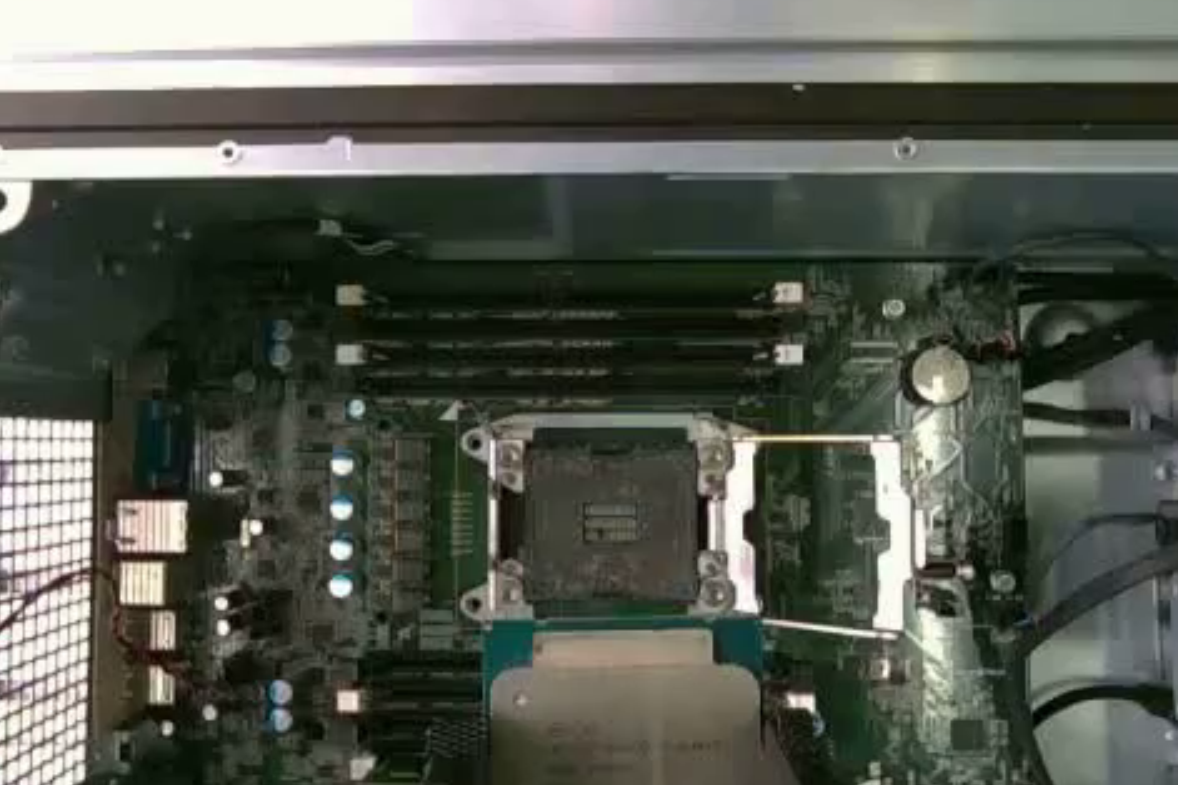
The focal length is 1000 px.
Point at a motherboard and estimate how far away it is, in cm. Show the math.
Pixel: (331, 411)
Endpoints: (163, 555), (1021, 555)
Size in the image = 1021 − 163 = 858 px
Physical size ≈ 28.7 cm
Depth = focal length × physical size / size in the image = 1000 × 28.7 / 858 = 33.4 cm
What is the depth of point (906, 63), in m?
0.368
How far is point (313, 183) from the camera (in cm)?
20.8
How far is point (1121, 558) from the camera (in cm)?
35.3
